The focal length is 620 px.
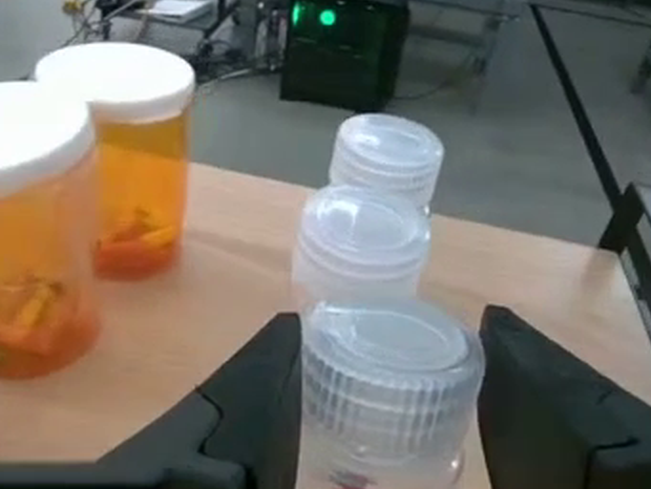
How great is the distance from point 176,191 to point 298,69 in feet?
6.82

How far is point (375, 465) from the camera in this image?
9.7 centimetres

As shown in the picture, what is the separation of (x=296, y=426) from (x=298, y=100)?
226.6 centimetres

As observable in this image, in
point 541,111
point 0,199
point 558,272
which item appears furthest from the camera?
point 541,111

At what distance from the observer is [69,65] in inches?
7.71

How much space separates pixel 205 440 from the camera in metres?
0.06

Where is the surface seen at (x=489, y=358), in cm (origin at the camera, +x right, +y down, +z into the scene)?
(2.4, 1.7, 9.2)

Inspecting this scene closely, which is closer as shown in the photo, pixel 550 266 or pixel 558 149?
pixel 550 266

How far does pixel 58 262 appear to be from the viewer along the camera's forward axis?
162 mm

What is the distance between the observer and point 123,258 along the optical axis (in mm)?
213

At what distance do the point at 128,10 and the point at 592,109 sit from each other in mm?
1937

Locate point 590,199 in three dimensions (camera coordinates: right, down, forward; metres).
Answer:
(0.854, -0.145, 2.000)

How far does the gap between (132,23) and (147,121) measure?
2496 millimetres

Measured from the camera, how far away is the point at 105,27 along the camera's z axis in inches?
92.64

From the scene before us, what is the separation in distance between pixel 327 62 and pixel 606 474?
7.254 feet

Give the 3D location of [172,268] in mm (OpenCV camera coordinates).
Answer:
(-56, 9, 226)

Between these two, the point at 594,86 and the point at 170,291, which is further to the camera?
the point at 594,86

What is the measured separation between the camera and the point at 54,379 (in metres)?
0.18

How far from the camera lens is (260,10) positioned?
2.23m

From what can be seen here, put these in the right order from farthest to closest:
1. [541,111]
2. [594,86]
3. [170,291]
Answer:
1. [594,86]
2. [541,111]
3. [170,291]

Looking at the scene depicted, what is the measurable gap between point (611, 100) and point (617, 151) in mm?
449

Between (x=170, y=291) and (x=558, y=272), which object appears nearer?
(x=170, y=291)

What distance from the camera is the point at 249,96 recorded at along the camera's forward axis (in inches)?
88.42
